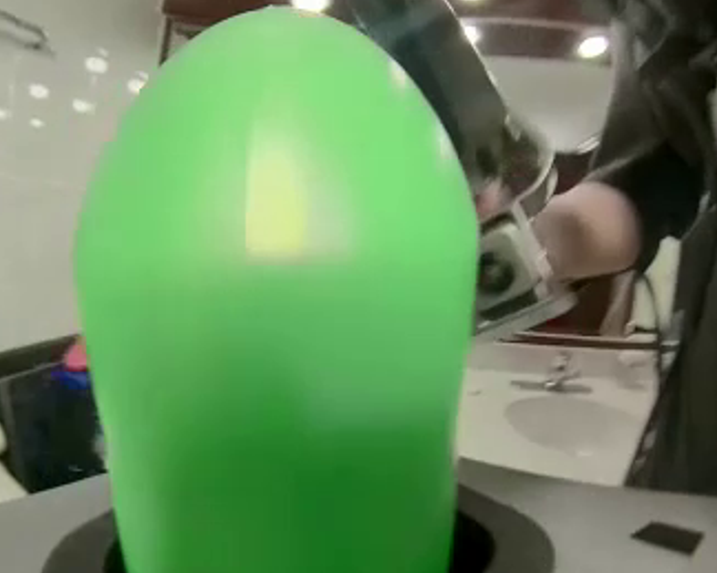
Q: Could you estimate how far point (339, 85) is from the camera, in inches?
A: 2.2 in.
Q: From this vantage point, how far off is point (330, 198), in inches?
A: 2.0 in.
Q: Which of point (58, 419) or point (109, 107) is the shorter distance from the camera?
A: Point (58, 419).
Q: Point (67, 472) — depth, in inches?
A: 25.5 in.
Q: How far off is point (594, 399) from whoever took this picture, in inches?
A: 35.4 in.
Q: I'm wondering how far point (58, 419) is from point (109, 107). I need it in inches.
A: 34.9 in.
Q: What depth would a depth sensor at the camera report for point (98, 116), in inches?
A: 26.9 in.
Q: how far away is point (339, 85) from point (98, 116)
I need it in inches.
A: 40.9 in.
